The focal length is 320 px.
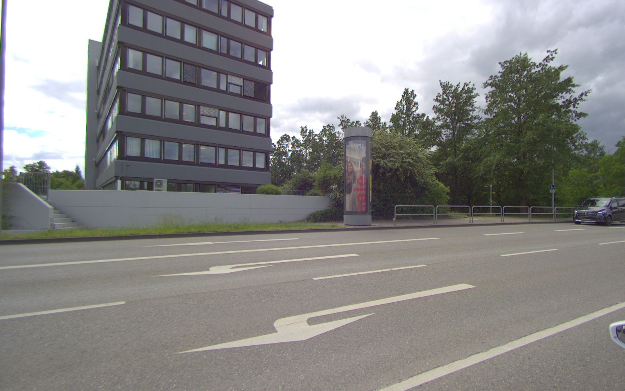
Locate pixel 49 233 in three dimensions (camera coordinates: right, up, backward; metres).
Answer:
(-7.73, -1.00, -9.35)

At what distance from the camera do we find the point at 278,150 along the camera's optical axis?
256 feet

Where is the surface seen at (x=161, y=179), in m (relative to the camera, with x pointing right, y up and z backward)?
(-12.07, 1.37, -25.20)

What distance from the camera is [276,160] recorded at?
78163 mm

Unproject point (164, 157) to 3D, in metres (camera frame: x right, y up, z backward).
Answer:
(-12.53, 3.24, -26.71)

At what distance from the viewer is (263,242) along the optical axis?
9.49m

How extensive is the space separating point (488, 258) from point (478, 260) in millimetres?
449

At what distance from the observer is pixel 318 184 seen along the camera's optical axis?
69.9ft

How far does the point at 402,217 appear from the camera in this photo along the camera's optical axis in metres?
20.3

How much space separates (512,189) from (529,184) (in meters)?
5.84

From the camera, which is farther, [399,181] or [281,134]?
[281,134]

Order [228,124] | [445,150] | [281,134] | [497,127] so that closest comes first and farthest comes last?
[497,127] < [228,124] < [445,150] < [281,134]

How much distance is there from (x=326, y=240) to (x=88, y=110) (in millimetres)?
49893

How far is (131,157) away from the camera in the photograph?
25184 mm

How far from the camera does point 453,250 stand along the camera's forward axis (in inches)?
347

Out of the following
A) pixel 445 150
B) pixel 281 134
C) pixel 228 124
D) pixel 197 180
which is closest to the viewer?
pixel 197 180

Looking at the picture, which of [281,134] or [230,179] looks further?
[281,134]

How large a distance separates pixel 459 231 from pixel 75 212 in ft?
58.7

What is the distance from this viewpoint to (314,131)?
6506cm

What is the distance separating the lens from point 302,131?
73.7 metres

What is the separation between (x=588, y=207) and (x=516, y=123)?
1291 centimetres

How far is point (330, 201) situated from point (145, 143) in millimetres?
16221

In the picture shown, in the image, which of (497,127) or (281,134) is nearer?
(497,127)
